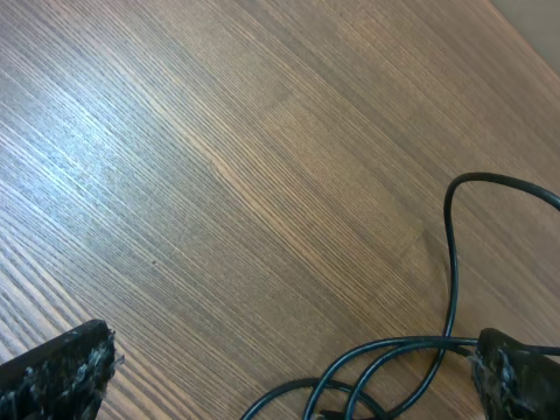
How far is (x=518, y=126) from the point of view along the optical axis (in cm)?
38.9

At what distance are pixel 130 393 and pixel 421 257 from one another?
241 millimetres

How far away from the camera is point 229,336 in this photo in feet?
0.858

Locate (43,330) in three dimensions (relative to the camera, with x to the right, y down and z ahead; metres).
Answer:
(-0.143, 0.073, 0.234)

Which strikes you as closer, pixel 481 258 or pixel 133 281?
pixel 133 281

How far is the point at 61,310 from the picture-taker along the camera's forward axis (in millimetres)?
239

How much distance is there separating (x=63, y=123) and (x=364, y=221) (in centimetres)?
23.3

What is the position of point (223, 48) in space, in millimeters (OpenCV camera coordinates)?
(-46, -133, 312)

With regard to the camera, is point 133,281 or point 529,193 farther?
point 529,193

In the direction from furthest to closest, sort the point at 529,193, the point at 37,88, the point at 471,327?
1. the point at 529,193
2. the point at 471,327
3. the point at 37,88

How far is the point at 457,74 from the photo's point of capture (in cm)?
38.2

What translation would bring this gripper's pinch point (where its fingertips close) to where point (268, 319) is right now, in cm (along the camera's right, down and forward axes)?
(-1.1, 4.4, 17.6)

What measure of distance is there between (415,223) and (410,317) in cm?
8.0

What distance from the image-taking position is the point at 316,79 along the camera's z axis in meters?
0.331

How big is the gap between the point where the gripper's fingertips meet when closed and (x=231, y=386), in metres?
0.184

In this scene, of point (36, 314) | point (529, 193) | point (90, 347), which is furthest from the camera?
point (529, 193)

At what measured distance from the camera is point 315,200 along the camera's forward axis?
0.995ft

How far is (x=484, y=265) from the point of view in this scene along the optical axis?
1.098 ft

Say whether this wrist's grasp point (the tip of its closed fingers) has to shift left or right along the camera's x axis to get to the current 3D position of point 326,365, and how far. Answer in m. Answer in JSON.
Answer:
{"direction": "right", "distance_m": 0.030}

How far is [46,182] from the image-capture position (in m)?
0.253

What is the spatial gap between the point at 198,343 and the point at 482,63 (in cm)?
39.4

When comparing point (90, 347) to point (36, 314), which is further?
point (36, 314)

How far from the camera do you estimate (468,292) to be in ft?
1.060

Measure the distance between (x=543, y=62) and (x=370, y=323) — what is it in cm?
37.9

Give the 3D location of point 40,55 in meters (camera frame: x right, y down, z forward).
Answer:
(-0.167, -0.108, 0.271)

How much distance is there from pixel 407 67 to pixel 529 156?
0.162 metres

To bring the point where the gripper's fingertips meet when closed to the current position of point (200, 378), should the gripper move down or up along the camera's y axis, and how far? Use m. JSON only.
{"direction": "down", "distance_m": 0.077}
